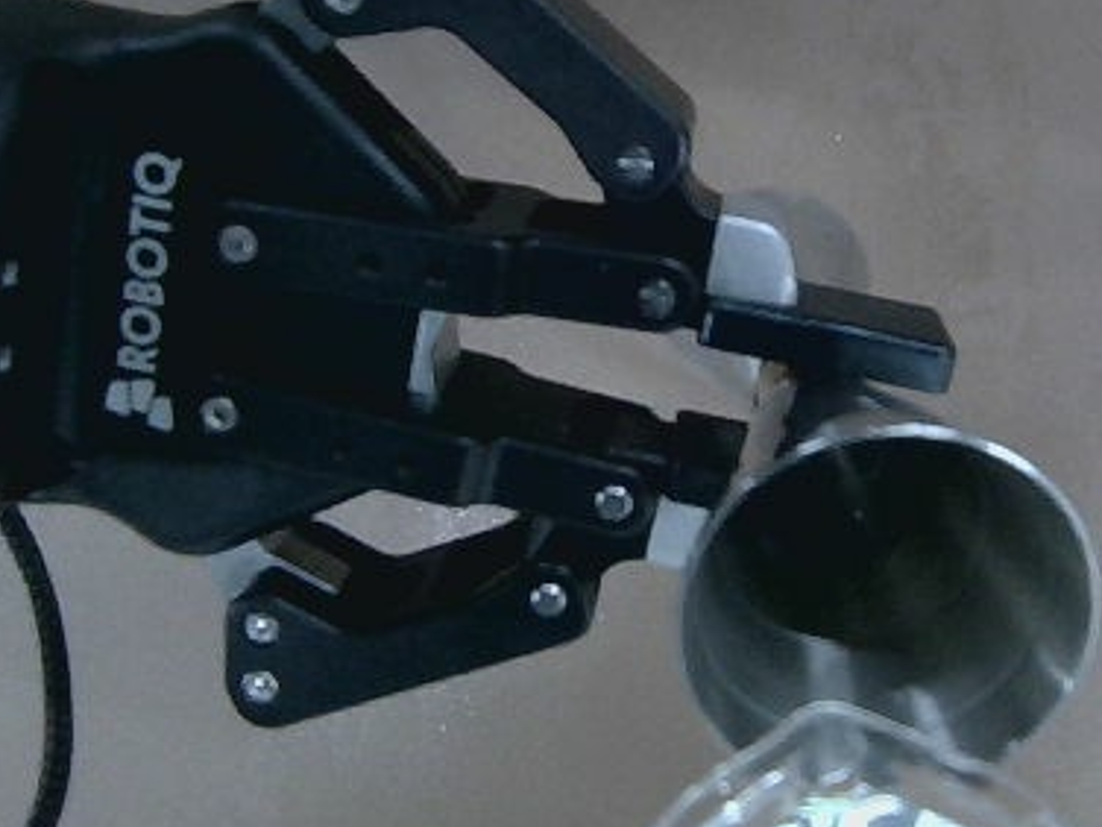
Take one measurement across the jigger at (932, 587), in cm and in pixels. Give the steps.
Actual size ≈ 4.6 cm
Edge pixels: (683, 575), (1098, 596)
Apparent size = sqrt((1098 - 683)^2 + (596 - 575)^2) = 416 px
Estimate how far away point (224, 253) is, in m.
0.187
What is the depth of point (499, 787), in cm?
41.5
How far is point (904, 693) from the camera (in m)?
0.167
